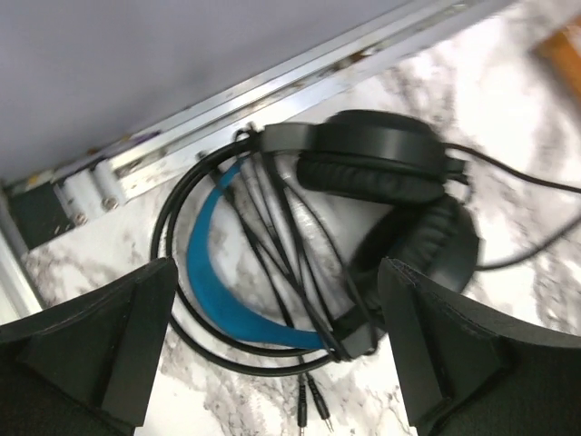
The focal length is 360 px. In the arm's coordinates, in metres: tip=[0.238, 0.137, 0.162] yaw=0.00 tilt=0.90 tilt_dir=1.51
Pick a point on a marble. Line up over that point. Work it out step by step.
Marble: pixel (478, 86)
Where the gripper would land: (271, 249)
Offset right in the image ~ 0.180 m
Offset up in the image ~ 0.142 m
Image right, in the arm's axes = (cos(yaw), sin(yaw)) = (cos(0.00), sin(0.00)) = (1.000, 0.000)
Image up, in the arm's axes = (-sin(yaw), cos(yaw)) = (0.000, 1.000)
Move = offset right * image right + offset up * image up = 0.180 * (1.000, 0.000) + 0.142 * (0.000, 1.000) = (0.180, 0.142) m
Goal = tip + move = (0.238, 0.137) + (0.180, 0.142) = (0.418, 0.279) m
Distance to move = sqrt(0.180**2 + 0.142**2) = 0.229 m
Lined up already (within 0.02 m)? 0.229 >= 0.02, so no
